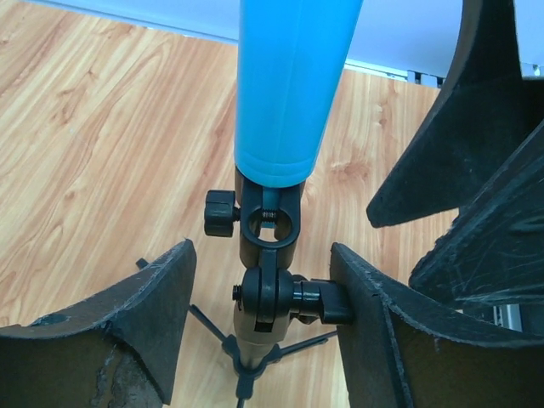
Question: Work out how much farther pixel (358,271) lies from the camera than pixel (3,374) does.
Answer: 6.6 centimetres

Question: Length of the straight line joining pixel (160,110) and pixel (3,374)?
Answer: 39.2 centimetres

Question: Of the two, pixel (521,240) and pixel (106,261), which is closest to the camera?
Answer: pixel (521,240)

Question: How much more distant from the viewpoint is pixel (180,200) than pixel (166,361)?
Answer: 24.5 centimetres

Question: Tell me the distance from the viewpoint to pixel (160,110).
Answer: 40.4 centimetres

